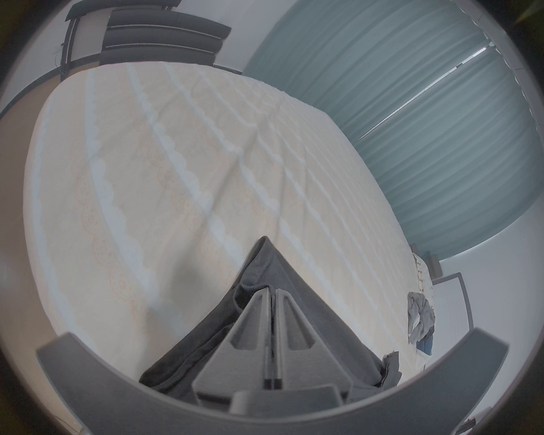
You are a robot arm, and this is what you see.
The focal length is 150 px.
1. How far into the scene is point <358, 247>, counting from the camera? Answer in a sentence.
I'd say 29.8 cm.
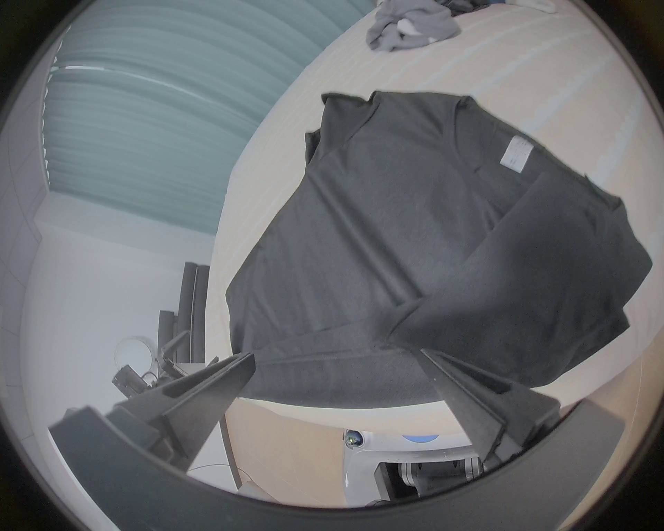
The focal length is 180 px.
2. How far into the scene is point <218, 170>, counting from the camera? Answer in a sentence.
I'd say 144.2 cm.
